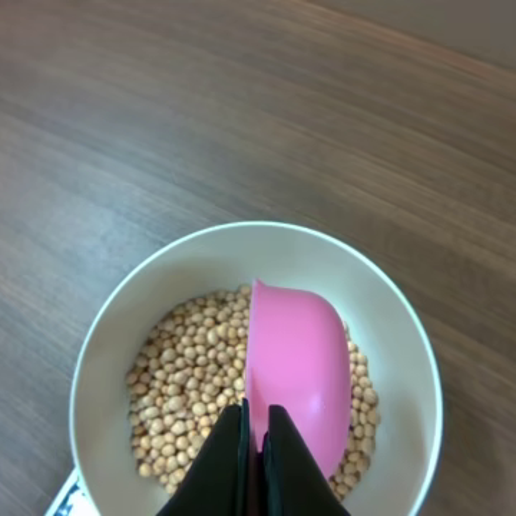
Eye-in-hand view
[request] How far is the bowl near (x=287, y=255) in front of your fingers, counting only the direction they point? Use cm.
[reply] Around 16.1 cm
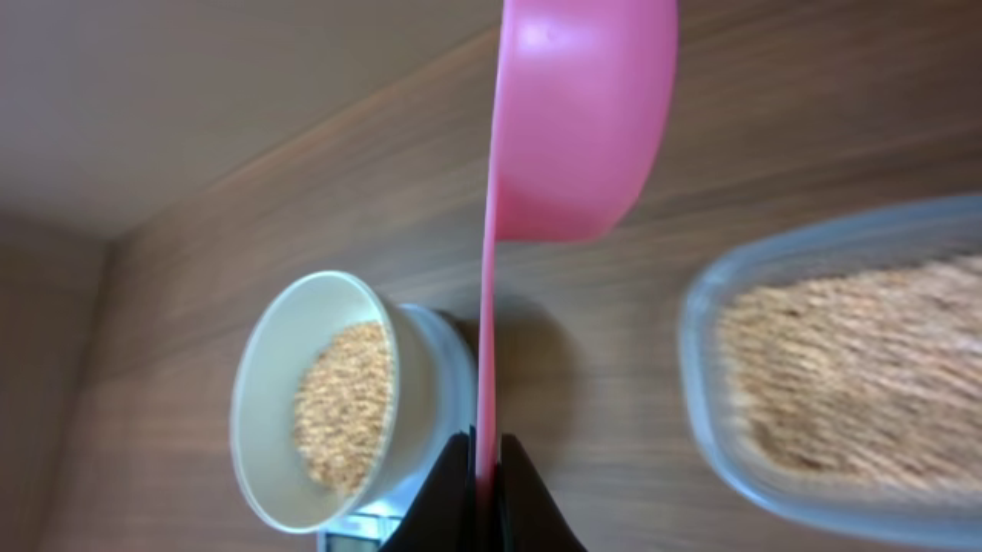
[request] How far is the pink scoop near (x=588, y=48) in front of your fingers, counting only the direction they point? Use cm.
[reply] Around 3.6 cm
